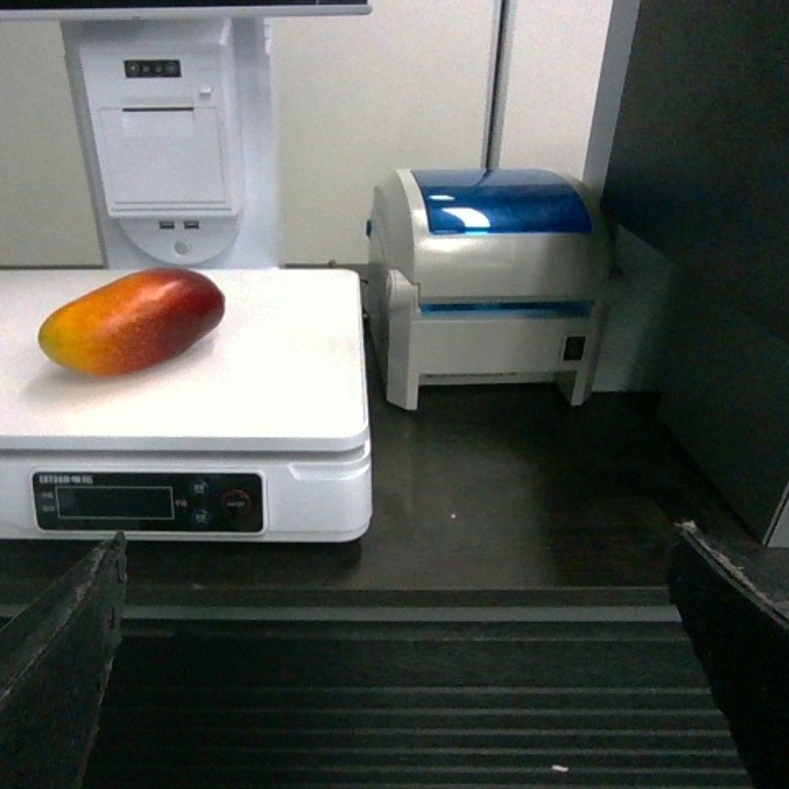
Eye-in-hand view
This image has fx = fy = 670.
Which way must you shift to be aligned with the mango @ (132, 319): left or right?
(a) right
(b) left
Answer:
b
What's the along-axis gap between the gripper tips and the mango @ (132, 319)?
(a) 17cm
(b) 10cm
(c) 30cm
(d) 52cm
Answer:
c
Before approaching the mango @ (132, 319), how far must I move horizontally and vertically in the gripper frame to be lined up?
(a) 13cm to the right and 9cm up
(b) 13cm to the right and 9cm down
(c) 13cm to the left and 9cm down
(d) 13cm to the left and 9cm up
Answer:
c
